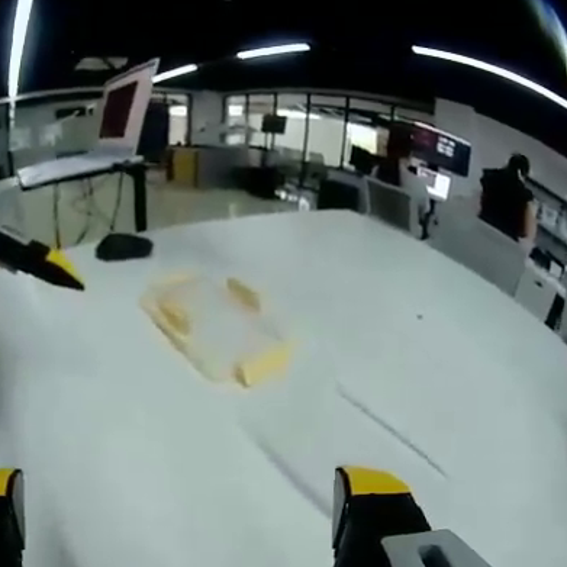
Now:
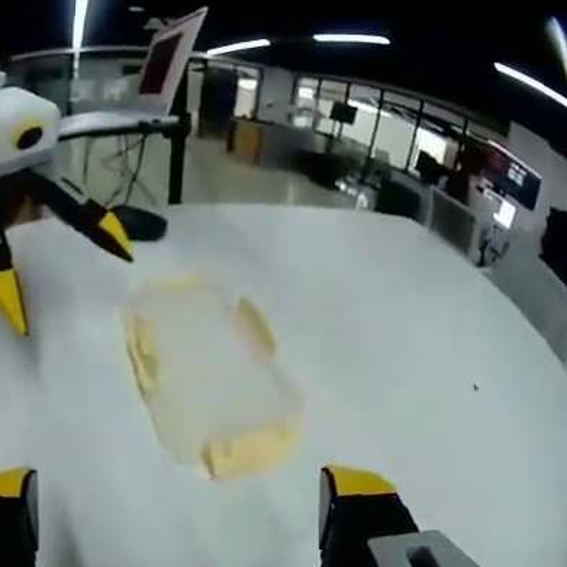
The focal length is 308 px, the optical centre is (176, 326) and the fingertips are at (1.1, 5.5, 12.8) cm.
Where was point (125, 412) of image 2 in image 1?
[169, 360]
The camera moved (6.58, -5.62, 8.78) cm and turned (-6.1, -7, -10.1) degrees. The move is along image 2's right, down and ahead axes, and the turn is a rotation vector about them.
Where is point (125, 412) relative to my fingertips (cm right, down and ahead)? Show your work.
Match in image 1: (169, 360)
Lens distortion: small
With the camera's turn undone = (169, 360) rotated by (6.1, 7, 10.1) degrees = (204, 329)
Disparity in y = 329 - 412 = -83 px
Pixels from centre = 329 - 326 = 3 px
Depth = (focal length * move down - pixels from centre * move ahead) / disparity = (308 * (-5.62) - 3 * 8.78) / (-83) = (-1730.96 - 26.34) / (-83) = -1757.3 / (-83) = 21.2 cm
Right of the camera ≈ -3.7 cm
Down from the camera ≈ 6.2 cm
Offset = (right, down, depth) - fingertips = (-3.7, 6.2, 21.2) - (1.1, 5.5, 12.8) = (-4.8, 0.7, 8.4) cm
Would closing now pinch that exact spot? no
